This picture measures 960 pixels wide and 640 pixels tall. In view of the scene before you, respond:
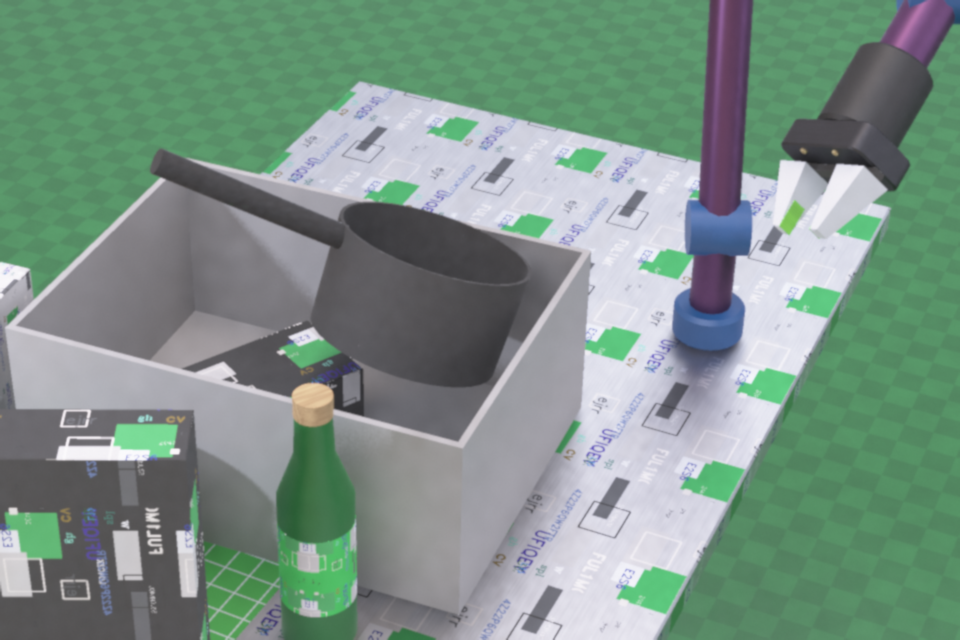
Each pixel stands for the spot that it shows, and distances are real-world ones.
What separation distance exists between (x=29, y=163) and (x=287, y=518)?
86.49 inches

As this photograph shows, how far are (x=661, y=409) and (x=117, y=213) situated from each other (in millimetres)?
1787

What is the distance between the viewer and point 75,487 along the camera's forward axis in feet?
4.515

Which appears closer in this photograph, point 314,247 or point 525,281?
point 525,281

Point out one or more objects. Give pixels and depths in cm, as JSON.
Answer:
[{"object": "pot", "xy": [386, 290], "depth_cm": 164.5}]

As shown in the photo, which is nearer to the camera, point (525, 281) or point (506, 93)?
point (525, 281)

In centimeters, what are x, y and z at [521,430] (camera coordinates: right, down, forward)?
(3.4, 9.1, 168.1)

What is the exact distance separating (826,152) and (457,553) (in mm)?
425

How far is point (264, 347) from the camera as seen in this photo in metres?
1.812

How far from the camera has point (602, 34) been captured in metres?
4.037

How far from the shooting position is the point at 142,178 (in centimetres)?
354.2

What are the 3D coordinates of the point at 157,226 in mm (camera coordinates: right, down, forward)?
(-294, -85, 1850)

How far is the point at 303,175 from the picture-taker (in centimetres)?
218.8

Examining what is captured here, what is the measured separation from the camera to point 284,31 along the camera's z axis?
4016 millimetres

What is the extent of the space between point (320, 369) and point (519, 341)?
185 millimetres

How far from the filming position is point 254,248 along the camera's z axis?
1897mm

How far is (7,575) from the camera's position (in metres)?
1.420

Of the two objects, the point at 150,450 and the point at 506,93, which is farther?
the point at 506,93
